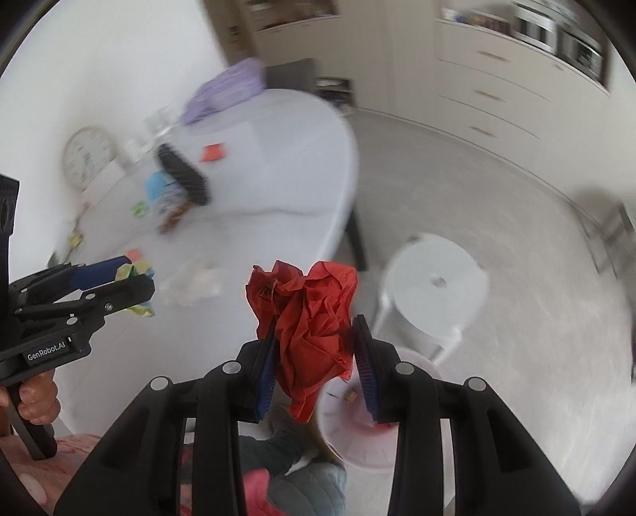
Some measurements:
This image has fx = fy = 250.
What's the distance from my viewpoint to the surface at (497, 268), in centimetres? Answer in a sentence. The surface at (497, 268) is at a depth of 97 cm.
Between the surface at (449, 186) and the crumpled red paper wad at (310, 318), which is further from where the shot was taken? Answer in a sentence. Depth comparison of the crumpled red paper wad at (310, 318) and the surface at (449, 186): the farther is the surface at (449, 186).
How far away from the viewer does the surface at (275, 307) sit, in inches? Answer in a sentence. Relative to the camera, the surface at (275, 307) sits at a depth of 4 in.
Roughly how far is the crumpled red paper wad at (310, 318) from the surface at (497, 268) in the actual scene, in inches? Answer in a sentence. The vector from the crumpled red paper wad at (310, 318) to the surface at (497, 268) has a length of 49 in.
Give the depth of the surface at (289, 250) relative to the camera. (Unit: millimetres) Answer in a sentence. The surface at (289, 250) is at a depth of 322 mm.
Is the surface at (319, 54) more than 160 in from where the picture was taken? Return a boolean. False
